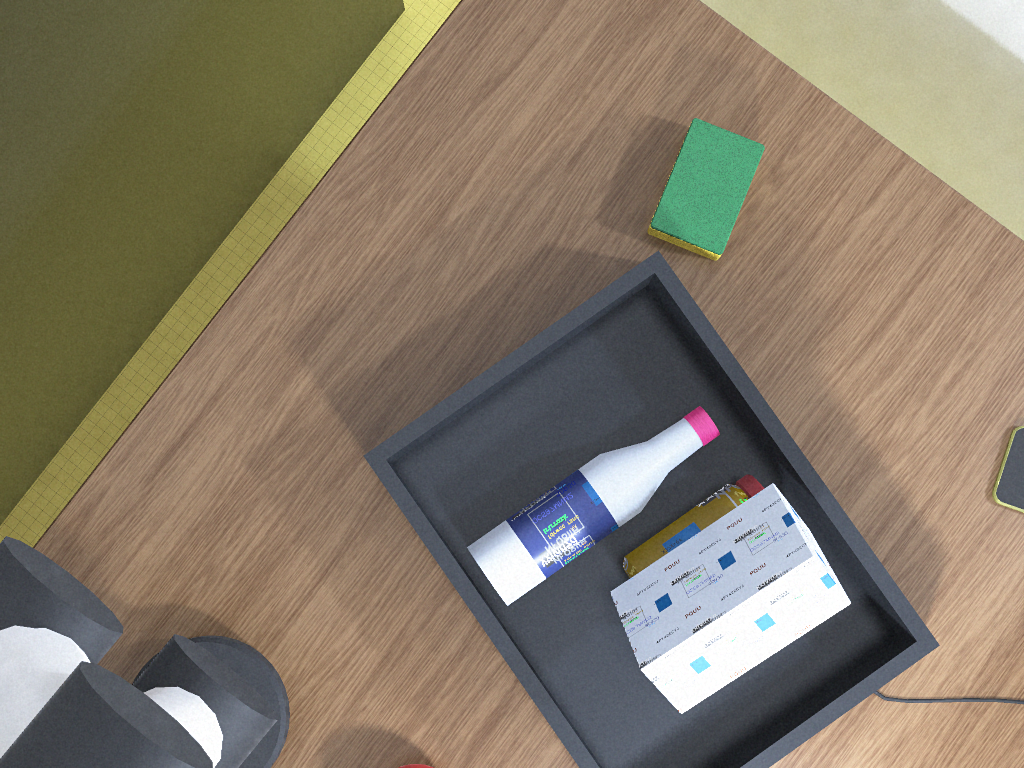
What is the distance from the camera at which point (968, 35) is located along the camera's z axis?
1792 millimetres

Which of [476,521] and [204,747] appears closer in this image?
[204,747]

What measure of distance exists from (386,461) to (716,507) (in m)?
0.28

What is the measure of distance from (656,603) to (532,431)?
214mm

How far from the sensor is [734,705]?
159.6cm

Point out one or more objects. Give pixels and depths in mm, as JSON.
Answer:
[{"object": "sponge", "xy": [706, 189], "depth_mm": 1598}, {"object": "bottle", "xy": [584, 508], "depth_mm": 1550}]

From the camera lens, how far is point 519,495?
161.1cm

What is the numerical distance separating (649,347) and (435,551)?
10.42 inches

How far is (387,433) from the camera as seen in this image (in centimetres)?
161.8

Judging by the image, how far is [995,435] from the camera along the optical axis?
1.62 meters

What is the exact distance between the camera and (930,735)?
1597 millimetres

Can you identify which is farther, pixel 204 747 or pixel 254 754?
pixel 254 754

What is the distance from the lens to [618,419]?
5.303 feet

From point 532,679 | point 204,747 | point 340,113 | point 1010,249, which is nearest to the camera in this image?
point 204,747

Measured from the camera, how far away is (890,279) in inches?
64.19

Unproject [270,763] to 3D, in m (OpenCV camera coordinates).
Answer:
(-0.203, 0.319, 1.562)

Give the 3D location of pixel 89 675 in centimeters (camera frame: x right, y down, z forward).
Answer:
(-25.2, 17.4, 111.0)

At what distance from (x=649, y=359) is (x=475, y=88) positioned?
0.935 feet
